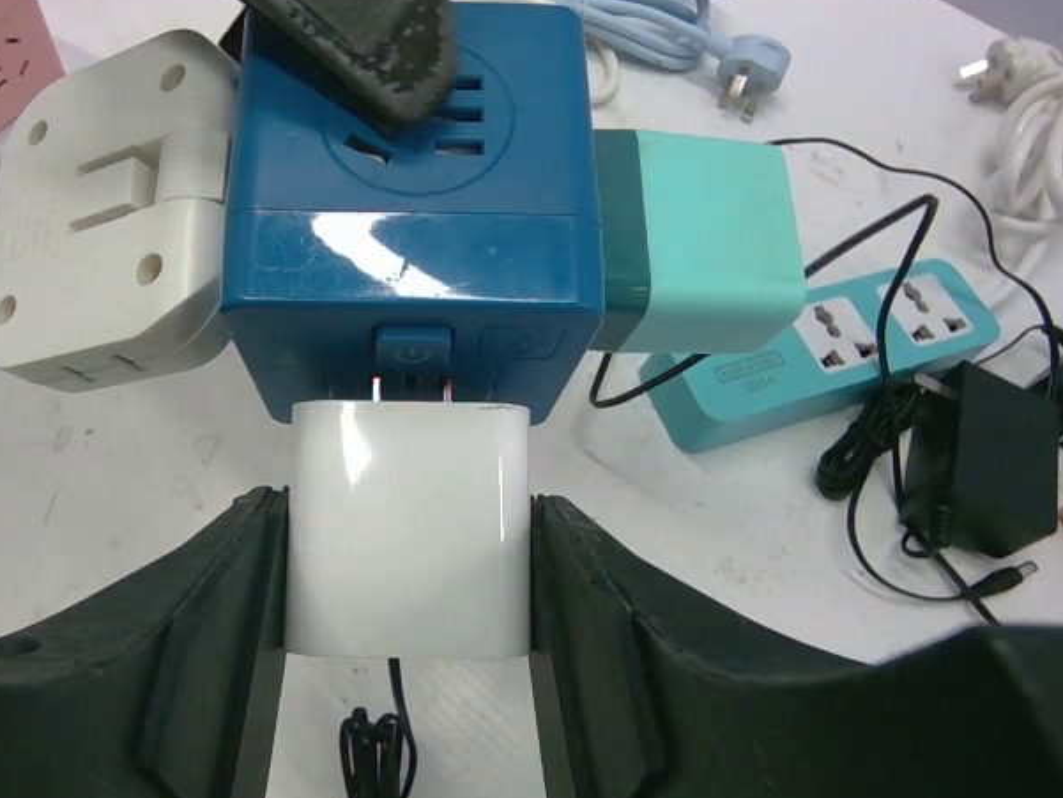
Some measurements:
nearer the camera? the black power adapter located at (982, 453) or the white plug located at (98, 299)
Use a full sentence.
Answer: Comparing the black power adapter located at (982, 453) with the white plug located at (98, 299), the nearer to the camera is the white plug.
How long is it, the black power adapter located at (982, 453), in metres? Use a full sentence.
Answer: The object referred to as the black power adapter located at (982, 453) is roughly 0.076 metres long.
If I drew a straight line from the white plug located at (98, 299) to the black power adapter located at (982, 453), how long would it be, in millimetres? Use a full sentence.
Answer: Between the white plug located at (98, 299) and the black power adapter located at (982, 453), the distance is 333 millimetres.
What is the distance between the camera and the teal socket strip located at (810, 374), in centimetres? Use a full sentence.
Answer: Seen from the camera, the teal socket strip located at (810, 374) lies at a depth of 32.3 centimetres.
